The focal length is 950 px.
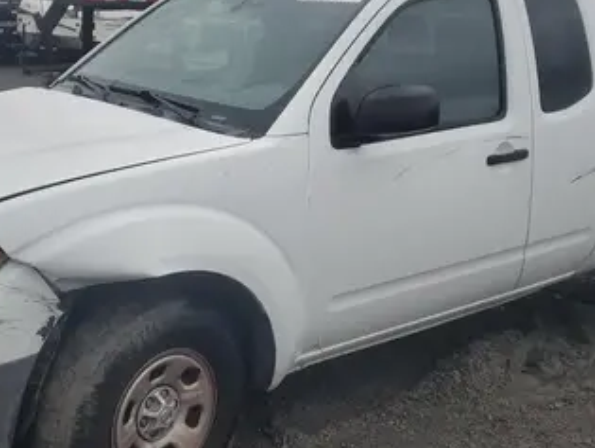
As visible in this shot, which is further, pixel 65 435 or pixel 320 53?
pixel 320 53

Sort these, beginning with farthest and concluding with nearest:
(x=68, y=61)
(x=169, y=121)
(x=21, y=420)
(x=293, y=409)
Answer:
(x=68, y=61) → (x=293, y=409) → (x=169, y=121) → (x=21, y=420)

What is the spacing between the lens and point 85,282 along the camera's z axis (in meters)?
2.70

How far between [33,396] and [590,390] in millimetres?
2555

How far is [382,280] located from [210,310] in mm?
753

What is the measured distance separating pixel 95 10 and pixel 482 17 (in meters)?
11.9

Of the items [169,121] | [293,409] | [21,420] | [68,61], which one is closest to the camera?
[21,420]

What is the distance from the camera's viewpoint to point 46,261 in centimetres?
261

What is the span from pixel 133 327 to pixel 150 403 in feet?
0.94

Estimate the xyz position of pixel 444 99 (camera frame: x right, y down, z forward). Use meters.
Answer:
(0.57, -0.48, 3.68)

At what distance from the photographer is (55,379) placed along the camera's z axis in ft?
9.00

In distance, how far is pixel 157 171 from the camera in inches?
112

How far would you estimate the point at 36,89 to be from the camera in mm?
3951

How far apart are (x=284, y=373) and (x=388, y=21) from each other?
134 centimetres

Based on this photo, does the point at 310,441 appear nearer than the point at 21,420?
No

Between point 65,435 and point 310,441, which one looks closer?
point 65,435

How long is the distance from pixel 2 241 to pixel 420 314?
5.81 feet

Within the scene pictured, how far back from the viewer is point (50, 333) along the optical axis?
2.66 m

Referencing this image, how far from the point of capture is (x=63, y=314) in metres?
2.68

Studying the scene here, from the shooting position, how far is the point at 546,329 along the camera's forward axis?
4872 mm

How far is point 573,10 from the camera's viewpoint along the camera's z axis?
13.9 ft

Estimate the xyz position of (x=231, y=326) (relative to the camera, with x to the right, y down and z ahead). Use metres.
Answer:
(-0.22, 0.34, 3.16)

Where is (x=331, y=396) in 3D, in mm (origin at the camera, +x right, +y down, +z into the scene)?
(144, 730, 4034)
